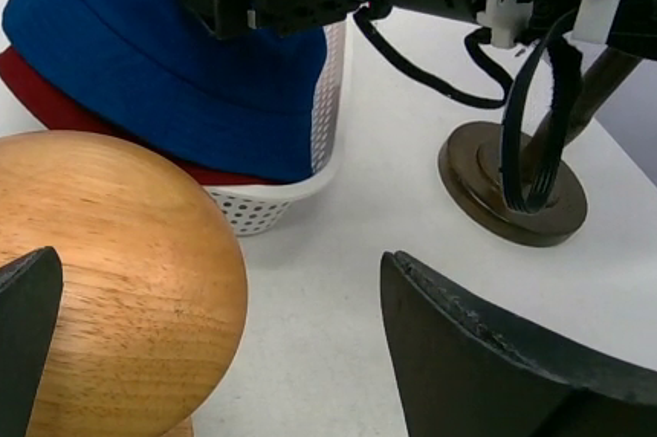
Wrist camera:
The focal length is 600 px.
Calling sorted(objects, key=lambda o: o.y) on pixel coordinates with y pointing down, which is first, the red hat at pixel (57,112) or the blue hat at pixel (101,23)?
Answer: The blue hat.
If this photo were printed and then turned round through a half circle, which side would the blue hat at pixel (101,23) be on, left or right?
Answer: Right.
